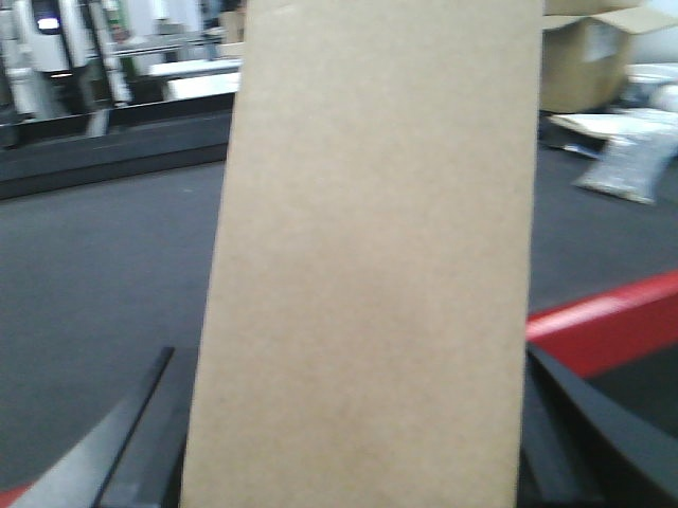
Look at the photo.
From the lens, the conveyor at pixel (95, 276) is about 810 millimetres away.
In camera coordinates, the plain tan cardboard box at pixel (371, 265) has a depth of 81 millimetres.
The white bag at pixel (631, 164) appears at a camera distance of 922 millimetres.
